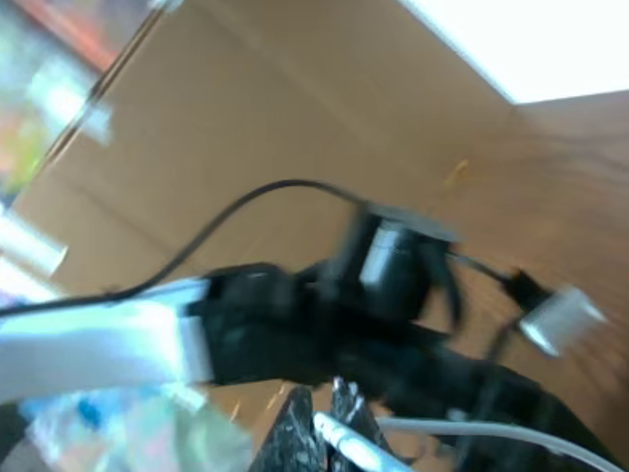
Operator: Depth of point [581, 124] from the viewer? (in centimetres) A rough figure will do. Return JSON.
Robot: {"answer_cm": 71}
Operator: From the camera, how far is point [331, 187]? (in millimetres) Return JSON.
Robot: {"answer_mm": 971}
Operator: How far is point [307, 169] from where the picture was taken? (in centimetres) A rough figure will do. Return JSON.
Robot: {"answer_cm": 96}
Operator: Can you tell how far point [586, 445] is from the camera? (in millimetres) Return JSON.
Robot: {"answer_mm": 279}
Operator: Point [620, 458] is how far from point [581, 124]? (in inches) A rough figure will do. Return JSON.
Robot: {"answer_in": 19}
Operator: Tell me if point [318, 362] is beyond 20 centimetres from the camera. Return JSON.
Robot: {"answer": true}
